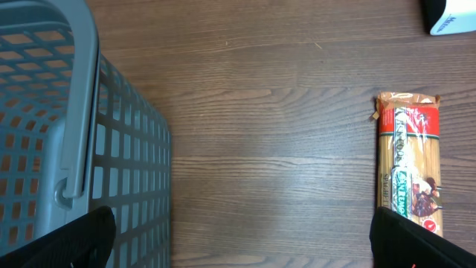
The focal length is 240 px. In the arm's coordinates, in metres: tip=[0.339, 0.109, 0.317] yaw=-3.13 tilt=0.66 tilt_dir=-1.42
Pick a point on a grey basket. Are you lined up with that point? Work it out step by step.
Grey basket: at (85, 134)
Going straight down, the gripper lands at: (259, 192)
Offset right in the picture ≈ -0.105 m
Offset up in the picture ≈ 0.045 m
Picture right, in the arm's axes = (cos(yaw), sin(yaw)) = (cos(-3.13), sin(-3.13)) = (-1.000, -0.012)
Picture up, in the arm's axes = (-sin(yaw), cos(yaw)) = (0.012, -1.000)
Move = offset right × picture right + offset up × picture up = -0.105 × (-1.000, -0.012) + 0.045 × (0.012, -1.000) = (0.106, -0.044) m
Goal = tip + move = (0.339, 0.109) + (0.106, -0.044) = (0.445, 0.065) m
Length of the move = √(0.106² + (-0.044)²) = 0.115 m
Lined up (within 0.02 m)? 0.115 ≥ 0.02, so no
